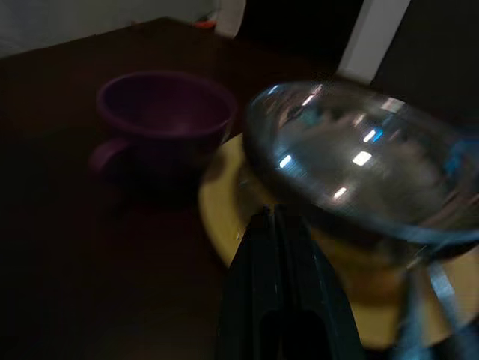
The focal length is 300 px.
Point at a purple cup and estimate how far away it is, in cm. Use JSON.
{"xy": [172, 118], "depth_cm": 26.8}
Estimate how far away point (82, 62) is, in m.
0.411
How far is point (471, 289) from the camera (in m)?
0.195
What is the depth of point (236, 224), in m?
0.211
